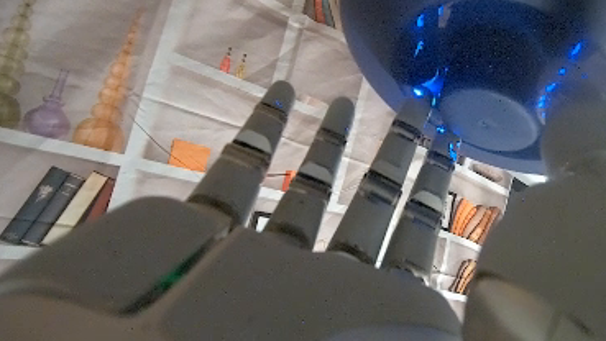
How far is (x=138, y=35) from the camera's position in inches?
24.32

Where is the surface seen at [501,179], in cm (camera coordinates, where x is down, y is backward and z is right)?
(2.5, -92.9, 55.3)

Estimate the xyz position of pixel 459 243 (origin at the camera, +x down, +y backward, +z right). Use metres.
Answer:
(0.179, -0.902, 0.410)

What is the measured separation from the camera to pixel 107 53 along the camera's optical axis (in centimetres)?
60.7

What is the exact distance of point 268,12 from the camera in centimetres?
68.4

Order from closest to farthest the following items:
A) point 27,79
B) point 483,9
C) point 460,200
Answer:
point 483,9, point 27,79, point 460,200

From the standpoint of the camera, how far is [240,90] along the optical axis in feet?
2.22

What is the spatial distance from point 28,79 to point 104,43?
9.7 cm

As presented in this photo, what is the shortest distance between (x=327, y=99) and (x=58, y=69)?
15.59 inches

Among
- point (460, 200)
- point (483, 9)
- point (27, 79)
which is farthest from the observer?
point (460, 200)

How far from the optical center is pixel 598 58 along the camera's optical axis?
0.318ft

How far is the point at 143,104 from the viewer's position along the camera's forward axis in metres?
0.63

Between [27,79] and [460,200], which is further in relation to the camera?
[460,200]

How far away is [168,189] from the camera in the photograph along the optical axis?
2.145 ft

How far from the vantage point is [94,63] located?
602 mm

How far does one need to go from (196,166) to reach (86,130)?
14.8cm

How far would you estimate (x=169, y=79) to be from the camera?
2.095ft

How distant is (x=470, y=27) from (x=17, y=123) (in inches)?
24.67

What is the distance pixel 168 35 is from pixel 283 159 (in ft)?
0.84

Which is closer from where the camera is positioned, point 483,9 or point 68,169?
point 483,9

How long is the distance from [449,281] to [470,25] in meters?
0.91

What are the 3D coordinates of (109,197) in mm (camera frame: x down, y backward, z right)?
(36, -627, -272)
